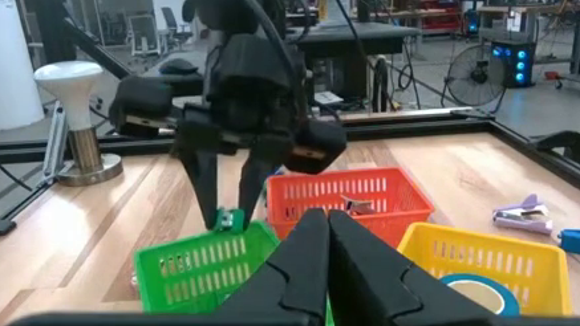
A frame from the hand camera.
How far is pixel <140, 198> located from pixel <568, 86>, in centimetres? Format: JSON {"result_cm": 433.3}
Going by depth from the camera, is pixel <12, 305> the nearer one relative to pixel <140, 198>? Format: JSON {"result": true}
what depth is pixel <568, 86> at
[centimetres] Format: JSON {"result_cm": 387.5}
